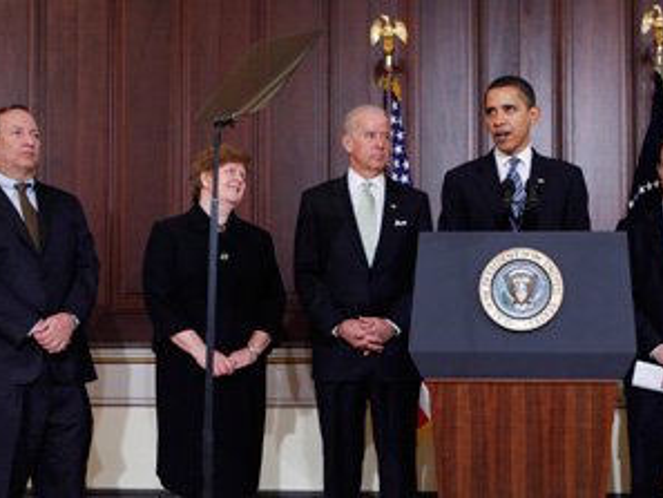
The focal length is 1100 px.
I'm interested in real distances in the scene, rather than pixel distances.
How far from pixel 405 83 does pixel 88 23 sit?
5.32 feet

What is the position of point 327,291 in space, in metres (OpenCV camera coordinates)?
(-0.01, 0.15, 3.87)

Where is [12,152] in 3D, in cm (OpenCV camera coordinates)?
(-111, -34, 395)

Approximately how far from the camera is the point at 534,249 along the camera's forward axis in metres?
2.82

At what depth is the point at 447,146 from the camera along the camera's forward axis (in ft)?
17.5

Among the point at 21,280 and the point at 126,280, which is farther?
the point at 126,280

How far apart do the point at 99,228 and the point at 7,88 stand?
0.85 metres

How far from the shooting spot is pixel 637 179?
15.8ft

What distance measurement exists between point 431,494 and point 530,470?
2343 mm

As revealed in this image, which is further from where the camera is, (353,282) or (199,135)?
(199,135)

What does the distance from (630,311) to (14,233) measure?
7.20ft

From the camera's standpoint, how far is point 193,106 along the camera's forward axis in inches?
218

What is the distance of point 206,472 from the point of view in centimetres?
327

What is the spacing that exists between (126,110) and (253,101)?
2.21 metres

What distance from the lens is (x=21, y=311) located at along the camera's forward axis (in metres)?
3.81

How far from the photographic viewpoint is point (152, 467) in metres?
5.27

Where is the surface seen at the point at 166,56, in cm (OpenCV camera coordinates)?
(-82, -95, 556)

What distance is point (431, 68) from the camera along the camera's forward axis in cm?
536

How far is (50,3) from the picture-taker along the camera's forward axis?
5670mm

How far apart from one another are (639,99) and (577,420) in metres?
2.84

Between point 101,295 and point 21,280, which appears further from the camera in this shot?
point 101,295
